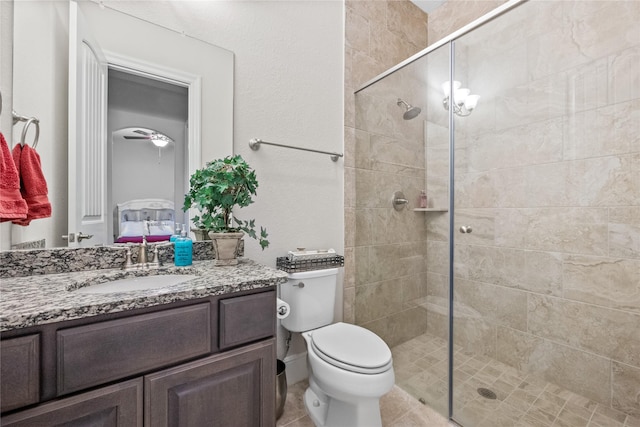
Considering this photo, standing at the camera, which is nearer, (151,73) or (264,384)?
(264,384)

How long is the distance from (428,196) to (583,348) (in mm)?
1186

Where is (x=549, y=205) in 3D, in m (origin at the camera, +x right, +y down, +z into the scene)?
(1.35, -0.05, 1.66)

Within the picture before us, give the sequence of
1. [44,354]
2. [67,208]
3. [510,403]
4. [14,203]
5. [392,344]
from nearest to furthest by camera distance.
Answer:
[44,354] → [14,203] → [67,208] → [510,403] → [392,344]

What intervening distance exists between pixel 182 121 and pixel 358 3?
1.55 metres

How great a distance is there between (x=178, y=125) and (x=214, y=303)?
3.08 ft

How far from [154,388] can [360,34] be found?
7.59 feet

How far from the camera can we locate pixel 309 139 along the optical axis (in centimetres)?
181

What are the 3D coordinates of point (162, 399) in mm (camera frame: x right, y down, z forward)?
(-463, 547, 829)

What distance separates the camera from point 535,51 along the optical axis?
1.65 meters

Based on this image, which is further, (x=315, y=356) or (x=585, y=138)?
(x=585, y=138)

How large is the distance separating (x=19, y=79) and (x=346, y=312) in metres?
1.99

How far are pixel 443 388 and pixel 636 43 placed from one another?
6.63ft

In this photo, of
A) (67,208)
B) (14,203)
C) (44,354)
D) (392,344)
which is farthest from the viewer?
(392,344)

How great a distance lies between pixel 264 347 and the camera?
39.9 inches

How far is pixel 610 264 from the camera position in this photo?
4.88ft

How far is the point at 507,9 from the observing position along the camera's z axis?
134 cm

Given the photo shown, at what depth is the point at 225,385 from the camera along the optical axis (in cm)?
94

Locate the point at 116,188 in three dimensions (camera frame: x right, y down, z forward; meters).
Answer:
(-0.92, -0.11, 1.27)

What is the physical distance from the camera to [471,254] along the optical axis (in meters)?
1.77

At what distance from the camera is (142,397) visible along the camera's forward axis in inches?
31.4

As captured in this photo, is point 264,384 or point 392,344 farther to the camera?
point 392,344

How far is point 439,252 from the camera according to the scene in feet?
5.75
